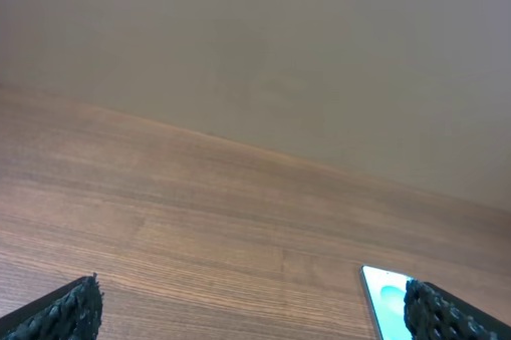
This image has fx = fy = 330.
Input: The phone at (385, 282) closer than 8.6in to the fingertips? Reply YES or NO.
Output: NO
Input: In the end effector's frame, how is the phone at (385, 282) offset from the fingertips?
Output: right by 5.8in, down by 7.9in and forward by 8.6in
